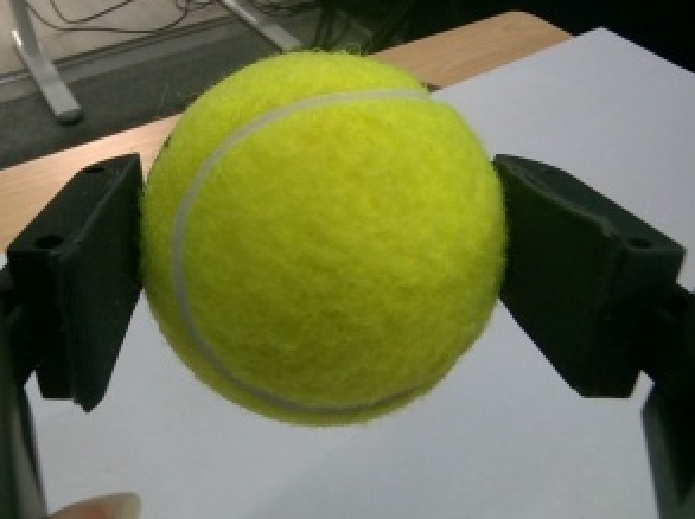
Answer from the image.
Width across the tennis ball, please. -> The width across the tennis ball works out to 6.5 cm.
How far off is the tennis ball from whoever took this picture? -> By my estimate, the tennis ball is 7.9 cm from the camera.
